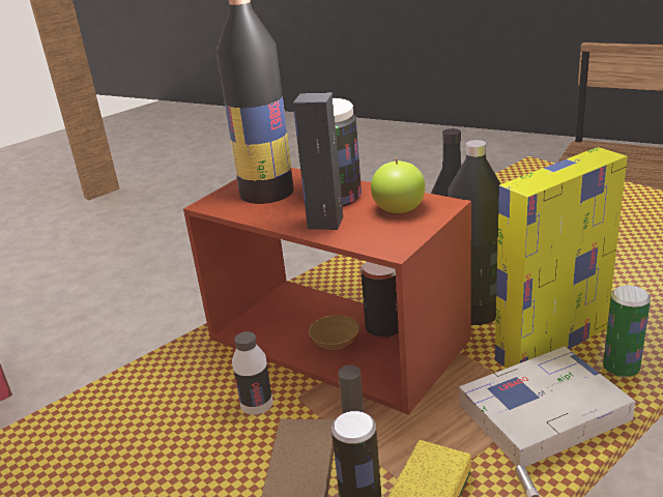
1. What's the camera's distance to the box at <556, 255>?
40.6 inches or so.
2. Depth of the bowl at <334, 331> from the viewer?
The camera is 47.8 inches from the bowl at <334, 331>.
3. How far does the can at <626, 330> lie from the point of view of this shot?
Estimated at 40.5 inches.
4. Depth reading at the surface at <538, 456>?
Roughly 36.8 inches.
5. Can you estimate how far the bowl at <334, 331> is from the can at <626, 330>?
It comes to 18.0 inches.
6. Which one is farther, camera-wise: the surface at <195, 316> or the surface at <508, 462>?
The more distant is the surface at <195, 316>.
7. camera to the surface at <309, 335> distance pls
It's about 48.0 inches away.
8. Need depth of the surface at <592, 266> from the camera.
43.0 inches or so.
